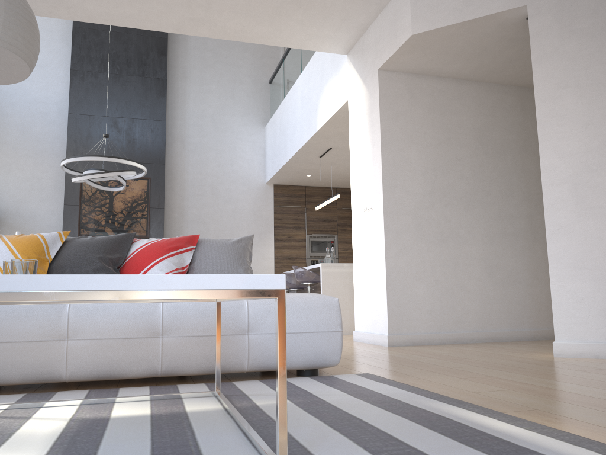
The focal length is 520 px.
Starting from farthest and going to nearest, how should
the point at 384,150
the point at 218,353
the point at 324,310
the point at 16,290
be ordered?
the point at 384,150 → the point at 324,310 → the point at 218,353 → the point at 16,290

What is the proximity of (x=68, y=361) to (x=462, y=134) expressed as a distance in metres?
3.98

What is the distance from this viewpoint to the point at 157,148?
8.62 meters

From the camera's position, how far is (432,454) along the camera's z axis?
1269 millimetres

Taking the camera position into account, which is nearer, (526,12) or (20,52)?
(20,52)

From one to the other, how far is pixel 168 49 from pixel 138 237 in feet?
11.2

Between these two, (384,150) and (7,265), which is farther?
(384,150)

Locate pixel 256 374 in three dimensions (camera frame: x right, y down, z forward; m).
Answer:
(-0.25, 0.80, 2.85)

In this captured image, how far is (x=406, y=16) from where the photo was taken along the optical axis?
14.2 ft

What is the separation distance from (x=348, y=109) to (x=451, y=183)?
1.38 metres

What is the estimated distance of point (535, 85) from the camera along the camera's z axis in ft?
12.2

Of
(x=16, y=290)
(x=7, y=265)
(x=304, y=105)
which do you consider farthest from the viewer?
(x=304, y=105)

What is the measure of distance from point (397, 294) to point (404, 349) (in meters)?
0.53

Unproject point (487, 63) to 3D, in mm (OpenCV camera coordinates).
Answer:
(1672, -1484, 4759)

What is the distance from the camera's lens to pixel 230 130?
9.35m

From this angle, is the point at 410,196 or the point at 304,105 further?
the point at 304,105

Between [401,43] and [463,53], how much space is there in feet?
1.93

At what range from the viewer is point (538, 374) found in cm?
267

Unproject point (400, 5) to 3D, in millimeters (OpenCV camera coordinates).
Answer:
(823, -1873, 4434)

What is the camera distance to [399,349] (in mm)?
4179

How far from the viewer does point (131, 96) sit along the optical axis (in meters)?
8.61

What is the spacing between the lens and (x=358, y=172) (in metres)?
5.22

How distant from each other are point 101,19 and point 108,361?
144 inches
